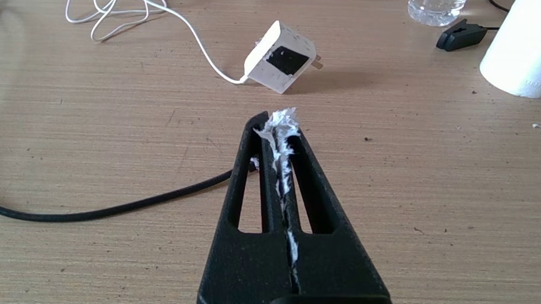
**For this image, determine the depth of the point at (464,160). Use mm.**
roughly 335 mm

**What's the camera depth reading for the small white cube-shaped adapter seen at (281,57) (mm)?**
roughly 334 mm

**I'd like the distance from the camera to the point at (447,144). Use mm.**
roughly 347 mm

**What's the camera's distance to the point at (25,263) (mm)?**
roughly 231 mm

**which one is more distant the point at (342,148) or the point at (169,10)**
the point at (169,10)

